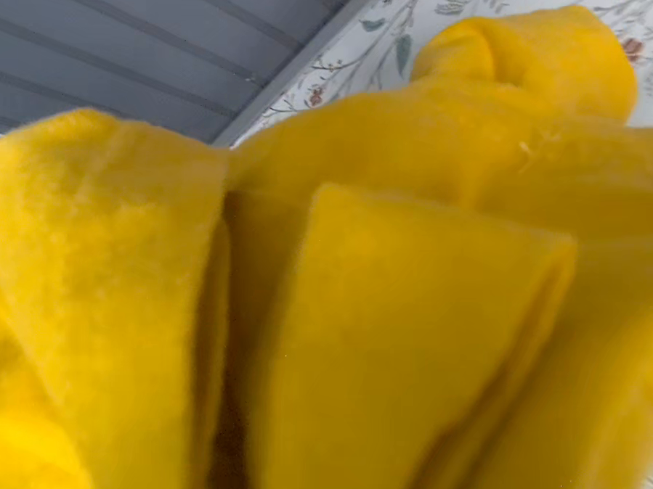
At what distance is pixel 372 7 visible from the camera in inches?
15.47

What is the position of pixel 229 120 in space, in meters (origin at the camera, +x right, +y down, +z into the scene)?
(-0.112, -0.137, 0.553)

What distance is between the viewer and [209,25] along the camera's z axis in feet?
1.41

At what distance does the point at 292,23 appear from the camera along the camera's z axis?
454 millimetres

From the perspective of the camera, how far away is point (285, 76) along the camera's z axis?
478 millimetres

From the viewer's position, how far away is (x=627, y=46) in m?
0.26

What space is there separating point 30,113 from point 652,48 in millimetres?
512

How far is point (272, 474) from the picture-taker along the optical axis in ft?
0.24

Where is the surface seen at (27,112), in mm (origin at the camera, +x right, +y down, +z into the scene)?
(-293, -122, 465)

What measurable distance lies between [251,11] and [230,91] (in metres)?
0.10

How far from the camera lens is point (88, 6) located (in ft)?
1.25

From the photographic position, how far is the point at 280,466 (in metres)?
0.07

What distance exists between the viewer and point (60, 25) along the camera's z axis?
0.39m

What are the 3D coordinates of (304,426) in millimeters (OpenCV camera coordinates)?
(-3, 24, 73)
